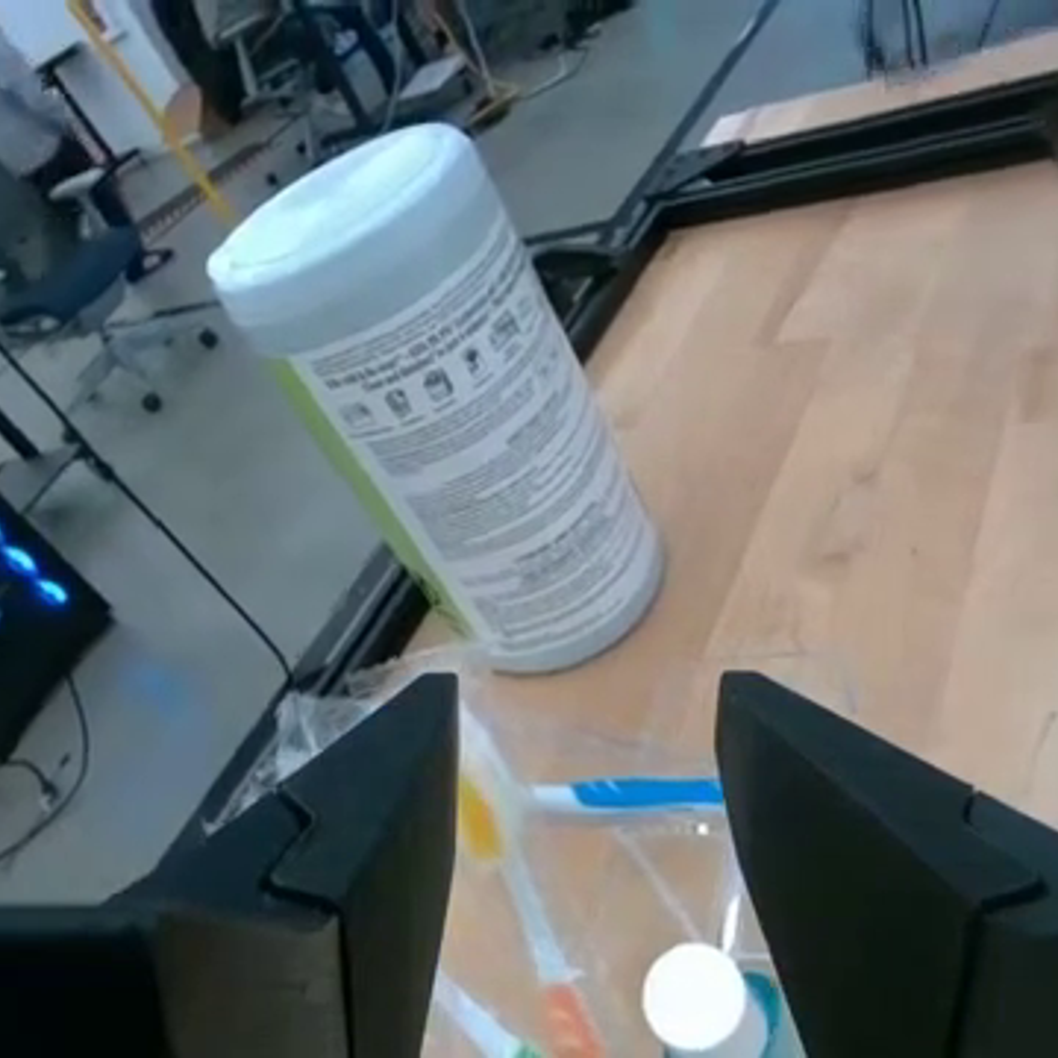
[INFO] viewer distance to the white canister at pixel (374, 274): 306 millimetres
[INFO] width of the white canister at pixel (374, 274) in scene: 98 millimetres
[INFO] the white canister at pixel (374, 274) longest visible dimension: 225 millimetres
